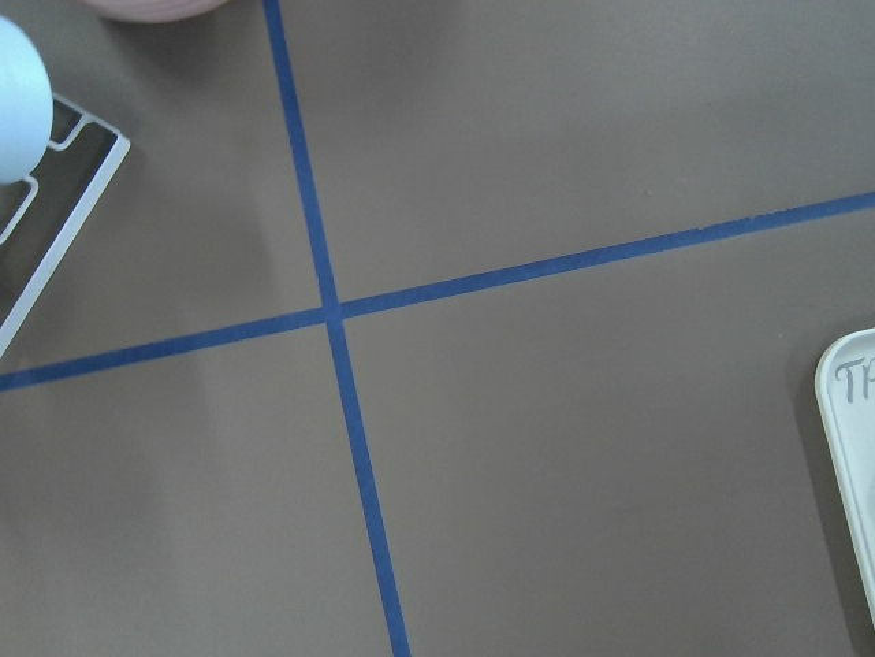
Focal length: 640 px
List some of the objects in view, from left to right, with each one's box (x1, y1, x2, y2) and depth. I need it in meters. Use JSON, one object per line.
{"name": "white plastic tray", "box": [0, 94, 130, 357], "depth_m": 0.382}
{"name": "white plastic tray", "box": [816, 328, 875, 623], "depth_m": 0.396}

